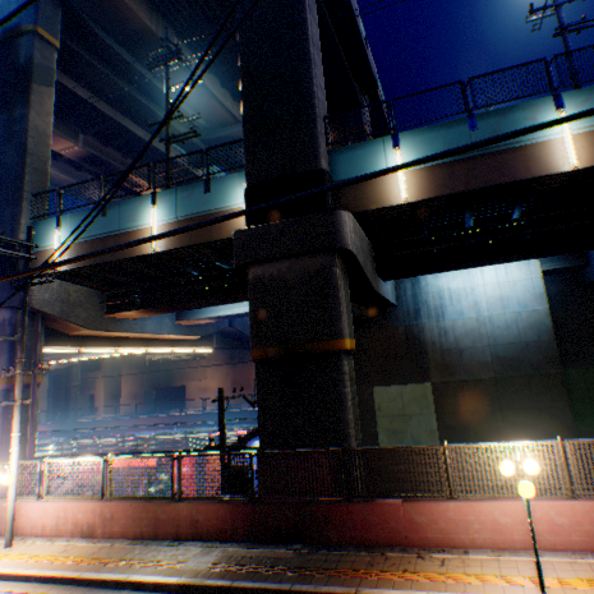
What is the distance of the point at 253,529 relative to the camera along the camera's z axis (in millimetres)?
11302

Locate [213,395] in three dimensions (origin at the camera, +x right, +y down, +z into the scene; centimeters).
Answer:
(-1186, 1414, 6228)

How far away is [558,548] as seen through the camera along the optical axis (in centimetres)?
866

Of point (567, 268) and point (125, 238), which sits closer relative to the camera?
point (125, 238)

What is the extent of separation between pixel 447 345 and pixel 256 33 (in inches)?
647

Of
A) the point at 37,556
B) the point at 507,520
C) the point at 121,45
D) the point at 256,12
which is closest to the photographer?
the point at 507,520

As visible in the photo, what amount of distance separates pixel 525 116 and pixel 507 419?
13701 millimetres

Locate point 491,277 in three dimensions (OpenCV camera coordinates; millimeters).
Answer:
(9880, -1016, 19919)

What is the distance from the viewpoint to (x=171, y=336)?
2714 cm

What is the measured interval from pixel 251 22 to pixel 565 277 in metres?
19.4

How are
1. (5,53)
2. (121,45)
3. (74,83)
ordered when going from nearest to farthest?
(5,53) < (121,45) < (74,83)

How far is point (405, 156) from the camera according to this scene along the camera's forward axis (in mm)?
13282

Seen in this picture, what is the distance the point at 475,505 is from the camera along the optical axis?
9.36 metres

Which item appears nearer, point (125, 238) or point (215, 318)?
point (125, 238)

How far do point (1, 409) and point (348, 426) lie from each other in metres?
14.2

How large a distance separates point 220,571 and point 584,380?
19043 millimetres

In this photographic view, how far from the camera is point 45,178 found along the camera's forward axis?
2018 cm

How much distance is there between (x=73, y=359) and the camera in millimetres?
52976

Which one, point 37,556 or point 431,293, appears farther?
point 431,293

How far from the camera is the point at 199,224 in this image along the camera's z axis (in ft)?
8.47

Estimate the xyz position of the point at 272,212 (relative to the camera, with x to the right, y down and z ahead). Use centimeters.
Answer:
(-79, -296, 1409)

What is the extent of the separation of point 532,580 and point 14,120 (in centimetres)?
2544

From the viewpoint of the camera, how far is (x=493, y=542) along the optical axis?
30.0ft
